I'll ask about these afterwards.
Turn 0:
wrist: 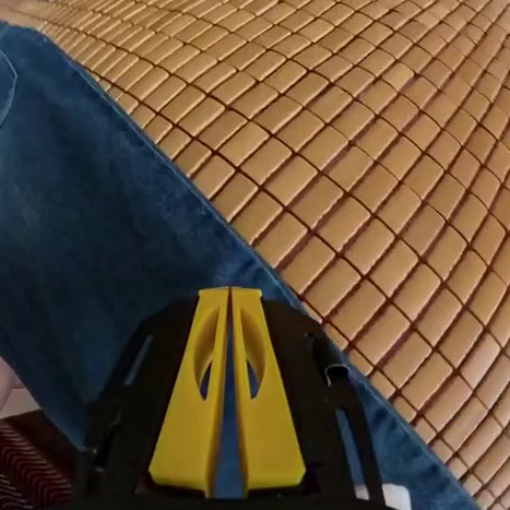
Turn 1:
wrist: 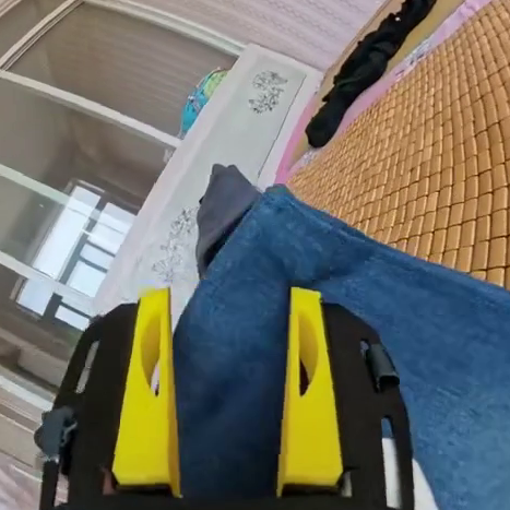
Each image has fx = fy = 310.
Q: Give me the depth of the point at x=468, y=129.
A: 38.9 cm
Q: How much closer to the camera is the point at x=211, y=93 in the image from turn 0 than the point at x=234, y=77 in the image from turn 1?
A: 129.4 cm
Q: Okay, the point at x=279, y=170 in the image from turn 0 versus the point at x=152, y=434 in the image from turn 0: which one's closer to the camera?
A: The point at x=152, y=434 in the image from turn 0
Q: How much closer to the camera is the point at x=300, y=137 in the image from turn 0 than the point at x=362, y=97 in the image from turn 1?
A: 64.8 cm
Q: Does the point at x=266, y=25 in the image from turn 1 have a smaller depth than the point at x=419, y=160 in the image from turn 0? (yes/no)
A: No
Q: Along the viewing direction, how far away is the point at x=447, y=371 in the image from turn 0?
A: 21.7 cm
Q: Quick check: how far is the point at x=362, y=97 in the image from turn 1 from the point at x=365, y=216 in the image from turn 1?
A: 57.4 cm
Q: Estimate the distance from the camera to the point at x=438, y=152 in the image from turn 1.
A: 44.3 cm
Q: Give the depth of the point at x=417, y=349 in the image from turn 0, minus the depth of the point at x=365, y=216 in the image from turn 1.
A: -35.2 cm
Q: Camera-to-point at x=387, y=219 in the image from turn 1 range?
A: 50.4 cm
